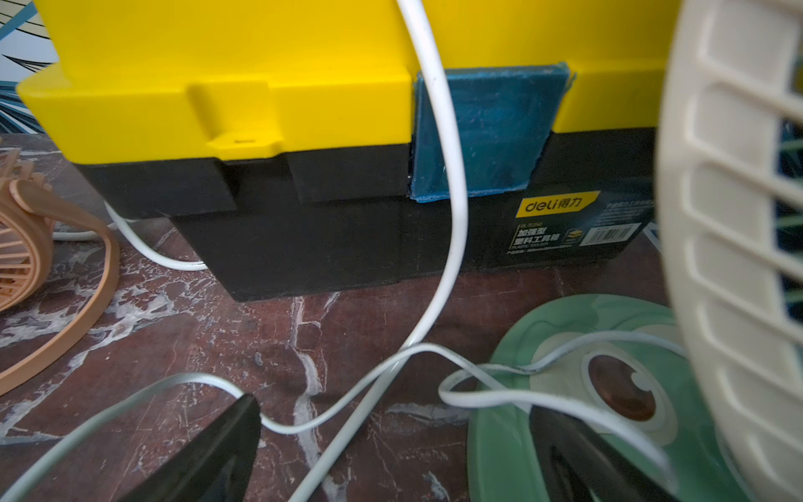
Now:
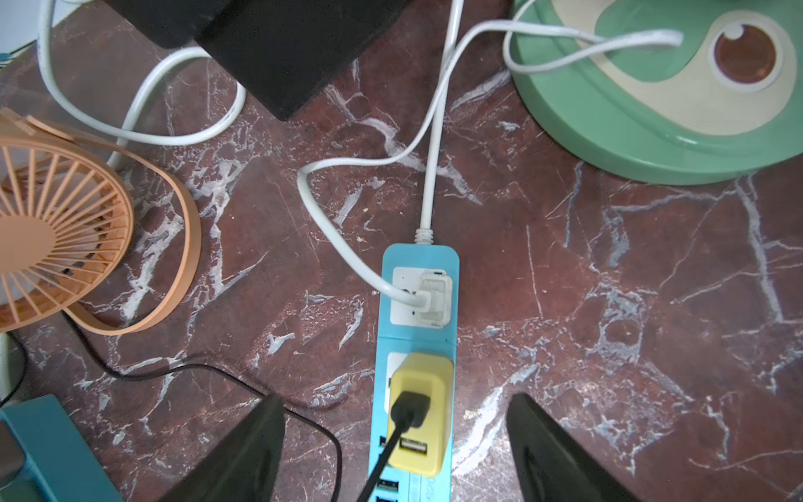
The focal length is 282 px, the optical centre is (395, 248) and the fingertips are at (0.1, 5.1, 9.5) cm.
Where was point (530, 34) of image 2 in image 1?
[492, 388]
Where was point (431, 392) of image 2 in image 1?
out of view
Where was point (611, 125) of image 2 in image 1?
out of view
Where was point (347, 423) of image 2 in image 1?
out of view
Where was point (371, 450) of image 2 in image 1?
out of view
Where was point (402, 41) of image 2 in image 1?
[386, 305]
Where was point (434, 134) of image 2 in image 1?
[349, 424]
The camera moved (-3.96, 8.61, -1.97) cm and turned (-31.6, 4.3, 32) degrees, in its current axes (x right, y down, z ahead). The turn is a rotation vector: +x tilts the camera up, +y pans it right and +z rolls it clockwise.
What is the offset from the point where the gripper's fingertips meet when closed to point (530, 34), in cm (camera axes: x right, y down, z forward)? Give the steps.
In image 1: (492, 388)
Lens distortion: small, but non-square pixels can throw off triangulation
Depth ≈ 19.2 cm
Right of the camera ≈ 9.2 cm
Down from the camera ≈ -13.6 cm
From the fingertips = (right, down, depth) − fingertips = (9.2, -13.6, 19.2) − (0.1, 5.1, 9.5) = (9.1, -18.7, 9.7) cm
Between the fingers? no
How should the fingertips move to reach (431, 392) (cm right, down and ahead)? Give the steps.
In image 1: out of view, so can't triangulate
Depth ≈ 12.4 cm
Right of the camera ≈ 1.6 cm
Down from the camera ≈ 5.9 cm
From the fingertips = (right, down, depth) − fingertips = (1.6, 5.9, 12.4) − (0.1, 5.1, 9.5) = (1.5, 0.8, 2.9) cm
Between the fingers? no
